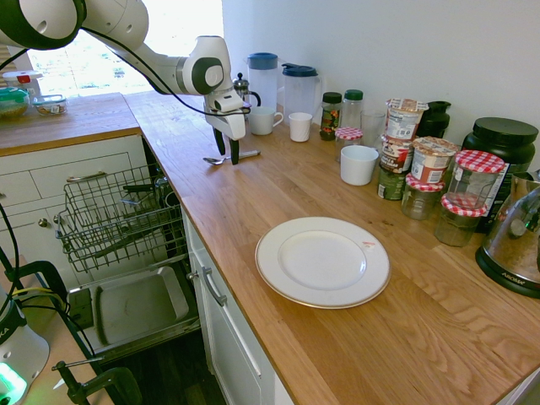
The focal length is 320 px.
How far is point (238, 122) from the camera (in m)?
0.865
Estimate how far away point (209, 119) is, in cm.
99.2
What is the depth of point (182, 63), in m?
0.758
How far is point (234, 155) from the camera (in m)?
0.958
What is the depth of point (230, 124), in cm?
85.6
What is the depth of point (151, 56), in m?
0.764
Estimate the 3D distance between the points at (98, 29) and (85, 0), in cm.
5.1
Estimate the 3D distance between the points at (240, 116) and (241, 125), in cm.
2.4
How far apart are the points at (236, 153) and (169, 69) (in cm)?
28.8
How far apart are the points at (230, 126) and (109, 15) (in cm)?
37.9
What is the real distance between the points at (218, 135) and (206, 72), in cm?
26.3
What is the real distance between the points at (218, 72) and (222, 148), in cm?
27.9
